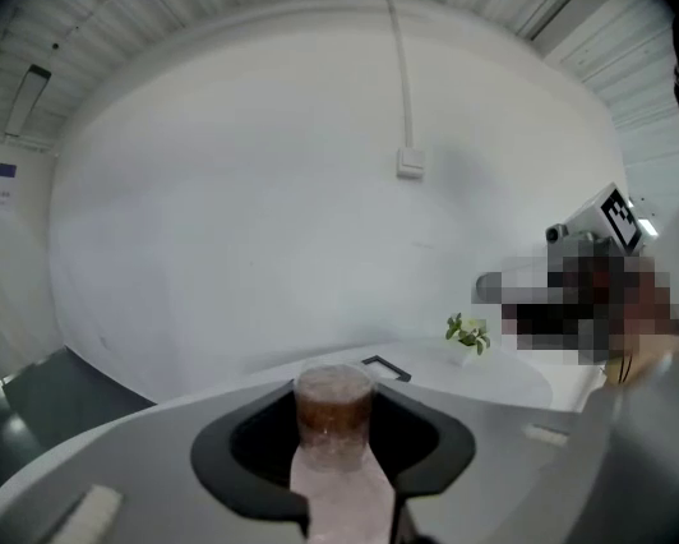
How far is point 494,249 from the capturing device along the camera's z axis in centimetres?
61.5

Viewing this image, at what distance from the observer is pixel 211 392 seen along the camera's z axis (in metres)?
0.307

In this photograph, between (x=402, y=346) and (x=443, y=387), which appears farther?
(x=402, y=346)

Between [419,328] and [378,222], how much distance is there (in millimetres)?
399

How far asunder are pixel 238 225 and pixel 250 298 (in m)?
0.269

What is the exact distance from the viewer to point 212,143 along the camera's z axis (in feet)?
2.017

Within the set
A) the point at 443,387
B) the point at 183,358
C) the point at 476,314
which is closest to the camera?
the point at 443,387

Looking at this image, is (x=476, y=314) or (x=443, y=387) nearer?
(x=443, y=387)

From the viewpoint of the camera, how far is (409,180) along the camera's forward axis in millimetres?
608

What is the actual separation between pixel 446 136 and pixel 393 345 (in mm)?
776

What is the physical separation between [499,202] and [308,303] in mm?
815

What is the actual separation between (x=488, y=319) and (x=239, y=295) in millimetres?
960

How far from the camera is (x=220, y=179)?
0.627 meters

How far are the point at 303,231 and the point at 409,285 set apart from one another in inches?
15.81

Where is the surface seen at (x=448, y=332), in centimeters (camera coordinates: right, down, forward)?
(30.6, 16.5, 48.0)

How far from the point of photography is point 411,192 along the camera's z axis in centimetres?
61.1

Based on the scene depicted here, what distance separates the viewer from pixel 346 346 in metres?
0.660

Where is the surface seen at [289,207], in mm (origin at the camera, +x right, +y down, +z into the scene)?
(-169, -221, 629)

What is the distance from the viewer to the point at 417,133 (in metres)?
0.593

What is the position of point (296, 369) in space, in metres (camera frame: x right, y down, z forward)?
(-0.104, 0.236, 0.425)

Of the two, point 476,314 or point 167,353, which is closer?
point 476,314

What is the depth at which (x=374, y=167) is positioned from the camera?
609mm

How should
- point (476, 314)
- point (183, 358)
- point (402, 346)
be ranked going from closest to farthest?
point (402, 346) → point (476, 314) → point (183, 358)
